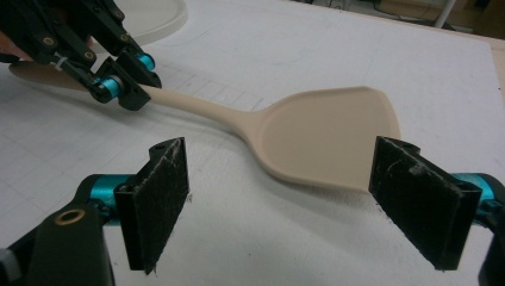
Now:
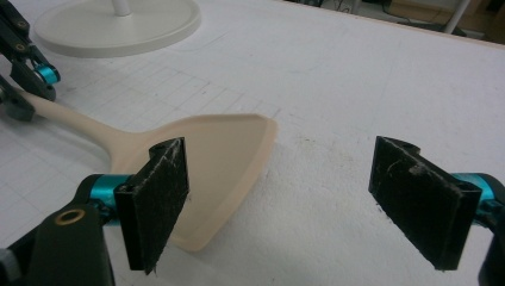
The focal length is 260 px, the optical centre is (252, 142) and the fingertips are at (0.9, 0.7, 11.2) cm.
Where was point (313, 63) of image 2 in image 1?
[297, 56]
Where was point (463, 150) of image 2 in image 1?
[437, 134]
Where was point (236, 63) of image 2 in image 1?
[221, 57]
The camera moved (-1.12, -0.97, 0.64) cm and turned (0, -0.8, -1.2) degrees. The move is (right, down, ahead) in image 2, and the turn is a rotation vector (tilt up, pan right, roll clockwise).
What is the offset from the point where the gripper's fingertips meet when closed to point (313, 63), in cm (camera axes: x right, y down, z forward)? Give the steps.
Same point in image 1: (297, 56)
Lens distortion: small, but the parallax is too slight for a reliable depth
Depth ≈ 28.8 cm
Right of the camera ≈ 6.9 cm
Down from the camera ≈ -8.8 cm
From the fingertips = (right, down, depth) − fingertips = (6.9, -8.8, 28.8) − (0.9, 0.7, 11.2) = (6.0, -9.5, 17.6) cm
Between the fingers? no
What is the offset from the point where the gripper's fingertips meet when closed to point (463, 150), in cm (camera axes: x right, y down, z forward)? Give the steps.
Same point in image 1: (437, 134)
Lens distortion: small
With the camera's turn undone = (437, 134) rotated by (0, 0.8, 1.2) degrees = (443, 138)
Shift in x = 443 − 463 = -20 px
Pixels from centre = 443 − 252 = 191 px
Depth = (focal length × move right − pixels from centre × move ahead) ÷ shift = (260 × (-1.12) − 191 × 0.64) ÷ (-20) = (-291.2 − 122.24) ÷ (-20) = -413.44 ÷ (-20) = 20.7 cm
Right of the camera ≈ 17.1 cm
Down from the camera ≈ 0.7 cm
From the fingertips = (right, down, depth) − fingertips = (17.1, 0.7, 20.7) − (0.9, 0.7, 11.2) = (16.2, 0.0, 9.5) cm
Between the fingers? no
